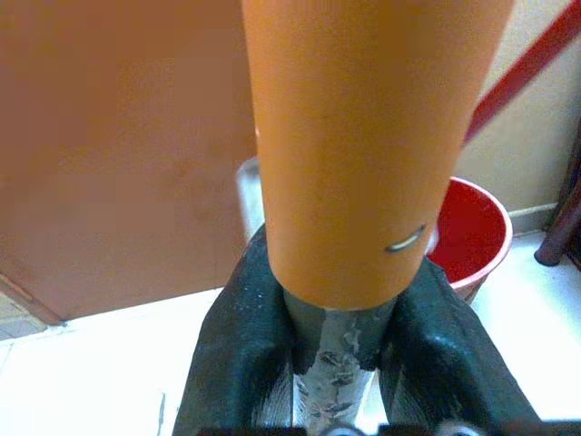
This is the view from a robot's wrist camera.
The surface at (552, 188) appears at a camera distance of 87.3 cm.
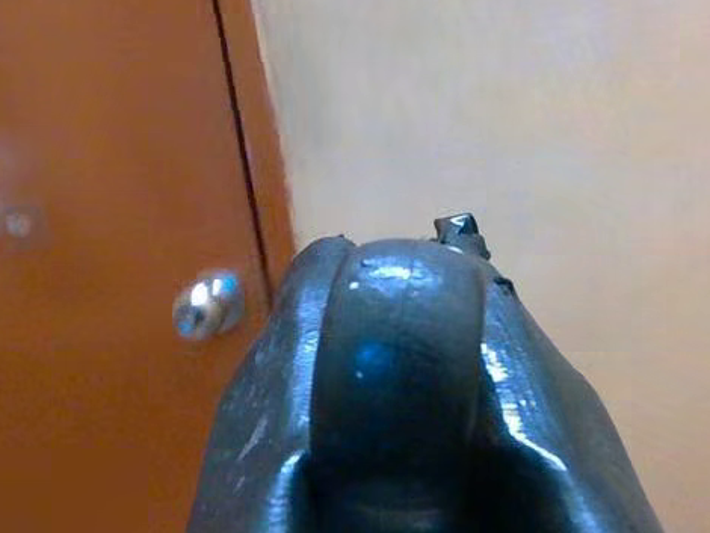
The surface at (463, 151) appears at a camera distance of 53.7 cm.
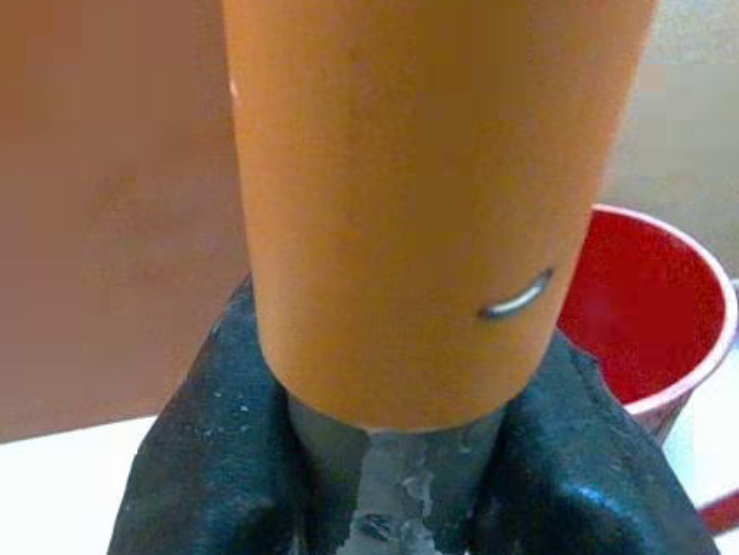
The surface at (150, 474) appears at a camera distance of 6.2 cm.
